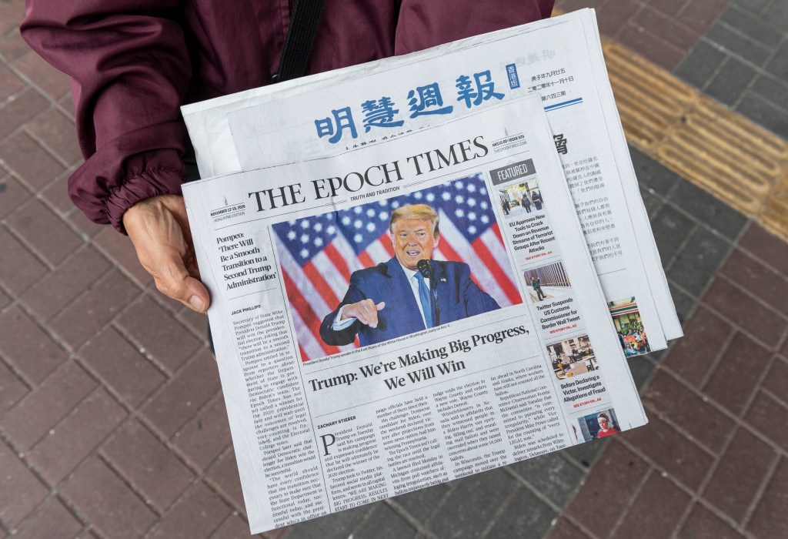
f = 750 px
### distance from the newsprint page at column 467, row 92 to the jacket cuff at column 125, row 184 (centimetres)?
29.5 cm

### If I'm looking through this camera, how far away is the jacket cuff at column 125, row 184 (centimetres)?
62.2 cm

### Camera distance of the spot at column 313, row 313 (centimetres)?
62.9 cm

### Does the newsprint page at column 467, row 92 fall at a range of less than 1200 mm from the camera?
yes

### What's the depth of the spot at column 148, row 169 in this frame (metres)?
0.620 m

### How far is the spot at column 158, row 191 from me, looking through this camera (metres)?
0.630 m

